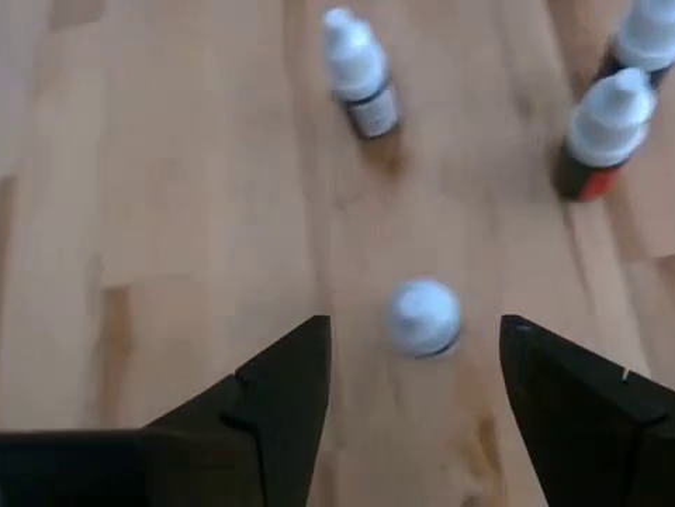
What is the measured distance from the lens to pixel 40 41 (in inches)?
8.67

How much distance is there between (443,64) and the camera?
6.36 inches

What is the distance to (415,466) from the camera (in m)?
0.129

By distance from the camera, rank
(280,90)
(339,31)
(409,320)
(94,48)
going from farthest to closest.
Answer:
(94,48)
(280,90)
(339,31)
(409,320)

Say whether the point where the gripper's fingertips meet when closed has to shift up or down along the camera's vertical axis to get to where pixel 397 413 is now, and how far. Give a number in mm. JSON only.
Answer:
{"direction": "down", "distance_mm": 29}

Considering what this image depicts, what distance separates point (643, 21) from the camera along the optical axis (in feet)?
0.353

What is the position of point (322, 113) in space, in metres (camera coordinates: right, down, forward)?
(-0.005, -0.052, 0.169)

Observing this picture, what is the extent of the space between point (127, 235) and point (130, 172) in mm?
27

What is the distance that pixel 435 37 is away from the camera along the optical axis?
165mm

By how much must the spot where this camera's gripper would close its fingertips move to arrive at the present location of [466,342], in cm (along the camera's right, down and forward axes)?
(2.0, 0.8, 2.6)

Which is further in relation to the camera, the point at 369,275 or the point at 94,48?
the point at 94,48

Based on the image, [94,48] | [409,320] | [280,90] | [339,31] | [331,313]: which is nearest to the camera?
[409,320]

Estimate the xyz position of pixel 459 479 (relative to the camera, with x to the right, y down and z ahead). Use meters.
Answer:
(0.034, 0.063, 0.124)

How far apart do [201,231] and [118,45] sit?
0.336 ft

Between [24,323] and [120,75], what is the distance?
0.353 feet

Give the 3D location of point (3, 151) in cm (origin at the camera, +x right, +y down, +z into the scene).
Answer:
(-14.4, -4.4, 20.7)

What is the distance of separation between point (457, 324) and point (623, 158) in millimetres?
64

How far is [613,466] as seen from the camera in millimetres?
60

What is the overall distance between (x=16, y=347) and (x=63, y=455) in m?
0.172

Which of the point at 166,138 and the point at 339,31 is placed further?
the point at 166,138

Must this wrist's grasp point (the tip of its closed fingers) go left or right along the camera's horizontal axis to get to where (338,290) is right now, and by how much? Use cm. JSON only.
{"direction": "left", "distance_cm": 1.9}

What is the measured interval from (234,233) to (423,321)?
0.302ft

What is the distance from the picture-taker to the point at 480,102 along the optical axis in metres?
0.154

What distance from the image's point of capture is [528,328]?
0.092 metres

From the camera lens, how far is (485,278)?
13.7 cm

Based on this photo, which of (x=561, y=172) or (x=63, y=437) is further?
(x=561, y=172)

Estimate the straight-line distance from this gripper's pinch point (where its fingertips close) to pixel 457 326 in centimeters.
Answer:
3.0
